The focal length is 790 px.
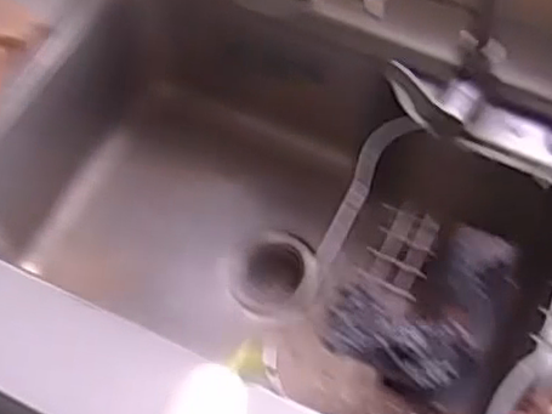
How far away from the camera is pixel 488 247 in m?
0.86

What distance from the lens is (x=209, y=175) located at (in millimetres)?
1063

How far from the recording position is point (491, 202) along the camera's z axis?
2.872 feet

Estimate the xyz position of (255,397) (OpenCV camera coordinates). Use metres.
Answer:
(-0.017, 0.159, 0.663)

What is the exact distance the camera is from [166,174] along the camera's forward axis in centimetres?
106.3

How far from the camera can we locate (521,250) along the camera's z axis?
84.7cm

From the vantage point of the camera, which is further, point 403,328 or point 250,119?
point 250,119

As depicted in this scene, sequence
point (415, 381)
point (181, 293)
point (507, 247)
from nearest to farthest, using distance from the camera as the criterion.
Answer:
point (415, 381) → point (507, 247) → point (181, 293)

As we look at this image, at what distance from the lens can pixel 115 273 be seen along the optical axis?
1006 mm

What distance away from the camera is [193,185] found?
3.465 feet

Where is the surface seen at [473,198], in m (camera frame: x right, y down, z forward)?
(0.220, -0.009, 0.889)

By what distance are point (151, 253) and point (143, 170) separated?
115 millimetres

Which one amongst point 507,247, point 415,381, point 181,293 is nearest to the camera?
point 415,381

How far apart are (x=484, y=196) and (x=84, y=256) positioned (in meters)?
0.50

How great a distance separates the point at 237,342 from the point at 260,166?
0.765ft

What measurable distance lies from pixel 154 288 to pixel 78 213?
0.460ft

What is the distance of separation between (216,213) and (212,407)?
61.1cm

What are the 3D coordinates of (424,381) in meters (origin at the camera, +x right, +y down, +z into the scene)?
(0.141, 0.167, 0.761)

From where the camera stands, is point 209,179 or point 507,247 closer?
point 507,247

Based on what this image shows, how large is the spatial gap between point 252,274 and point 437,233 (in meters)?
0.24

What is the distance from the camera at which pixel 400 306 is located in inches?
33.03

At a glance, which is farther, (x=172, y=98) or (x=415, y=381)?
(x=172, y=98)

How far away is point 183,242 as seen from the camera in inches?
40.55
